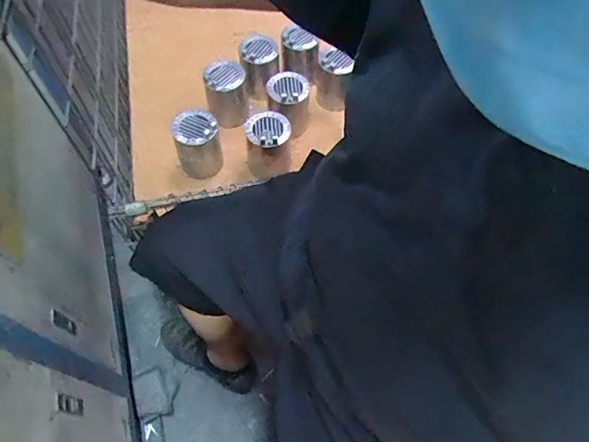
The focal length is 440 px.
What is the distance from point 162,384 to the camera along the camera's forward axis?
43.25 inches

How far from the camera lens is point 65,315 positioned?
2.524 feet

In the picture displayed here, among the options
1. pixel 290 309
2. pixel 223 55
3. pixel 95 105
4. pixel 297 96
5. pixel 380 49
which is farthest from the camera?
pixel 223 55

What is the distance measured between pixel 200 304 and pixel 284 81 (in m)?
0.475

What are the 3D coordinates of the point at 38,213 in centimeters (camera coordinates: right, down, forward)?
(-66.1, -2.0, 114.4)

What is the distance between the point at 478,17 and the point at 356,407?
1.240ft

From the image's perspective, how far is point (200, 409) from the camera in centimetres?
109.3

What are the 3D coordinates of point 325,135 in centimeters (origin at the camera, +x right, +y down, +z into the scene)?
(7.0, -19.6, 101.8)

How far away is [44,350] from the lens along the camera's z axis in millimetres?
672

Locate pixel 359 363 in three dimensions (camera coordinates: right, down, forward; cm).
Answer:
(5.8, 12.6, 39.2)

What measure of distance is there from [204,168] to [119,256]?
0.401 meters

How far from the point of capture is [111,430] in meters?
0.841

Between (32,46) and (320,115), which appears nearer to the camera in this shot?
(32,46)

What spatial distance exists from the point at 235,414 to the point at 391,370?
0.832 metres

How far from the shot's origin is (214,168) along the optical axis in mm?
927

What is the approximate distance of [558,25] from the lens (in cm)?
10.1

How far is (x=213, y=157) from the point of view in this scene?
89.5 centimetres

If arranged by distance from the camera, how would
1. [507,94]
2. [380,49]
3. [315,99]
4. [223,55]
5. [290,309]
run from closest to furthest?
[507,94]
[380,49]
[290,309]
[315,99]
[223,55]

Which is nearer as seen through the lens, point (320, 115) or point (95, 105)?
point (95, 105)

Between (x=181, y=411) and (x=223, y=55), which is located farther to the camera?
(x=223, y=55)

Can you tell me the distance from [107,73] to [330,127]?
1.573ft

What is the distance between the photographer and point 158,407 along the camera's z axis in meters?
1.078

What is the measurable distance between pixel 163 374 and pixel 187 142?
23.90 inches
